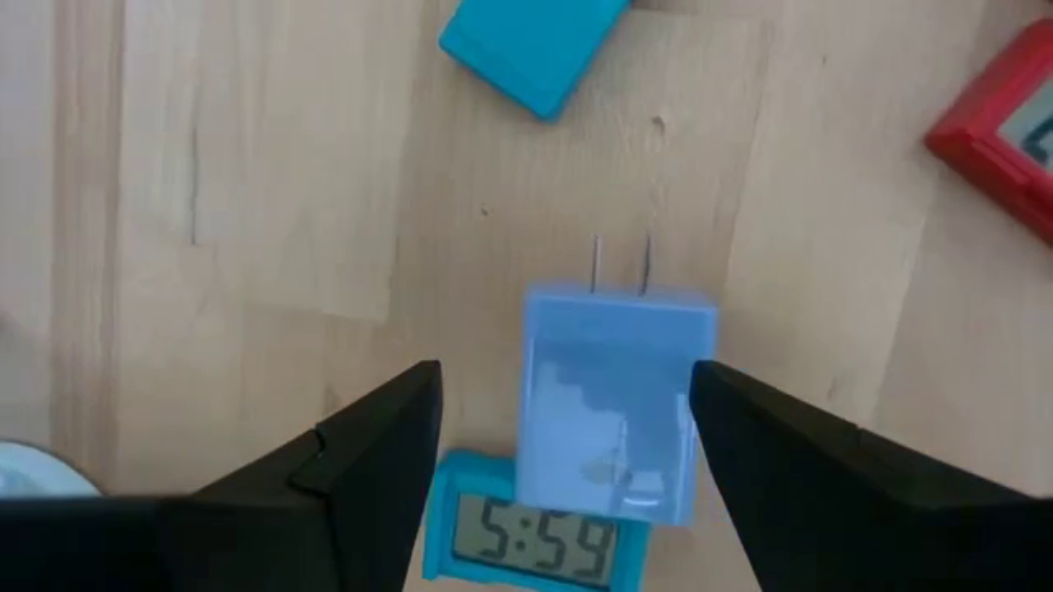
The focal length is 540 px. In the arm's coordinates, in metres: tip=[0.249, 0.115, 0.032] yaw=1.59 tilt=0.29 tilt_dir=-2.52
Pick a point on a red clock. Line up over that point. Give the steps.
Red clock: pixel (992, 134)
Where the gripper would land: (580, 363)
Error right in the image: about 0.090 m
Error up in the image: about 0.052 m
Image right, in the arm's axes = (cos(yaw), sin(yaw)) = (cos(1.59), sin(1.59)) = (-0.019, 1.000)
Image up, in the arm's axes = (-sin(yaw), cos(yaw)) = (-1.000, -0.019)
Move = error right * image right + error up * image up = 0.090 * (-0.019, 1.000) + 0.052 * (-1.000, -0.019) = (-0.054, 0.089) m
New position = tip + move = (0.249, 0.115) + (-0.054, 0.089) = (0.195, 0.204) m
Distance to move = sqrt((-0.054)^2 + 0.089^2) = 0.104 m
Lined up before moving (within 0.02 m)? 0.104 >= 0.02, so no
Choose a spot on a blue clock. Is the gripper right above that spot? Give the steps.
Blue clock: pixel (499, 541)
Where the gripper would land: (580, 363)
Error right in the image: about -0.022 m
Error up in the image: about -0.054 m
Image right, in the arm's axes = (cos(yaw), sin(yaw)) = (cos(1.59), sin(1.59)) = (-0.019, 1.000)
Image up, in the arm's axes = (-sin(yaw), cos(yaw)) = (-1.000, -0.019)
Move = error right * image right + error up * image up = -0.022 * (-0.019, 1.000) + (-0.054) * (-1.000, -0.019) = (0.054, -0.021) m
New position = tip + move = (0.249, 0.115) + (0.054, -0.021) = (0.303, 0.094) m
Distance to move = sqrt(0.054^2 + (-0.021)^2) = 0.058 m
Lined up (within 0.02 m)? 0.058 >= 0.02, so no
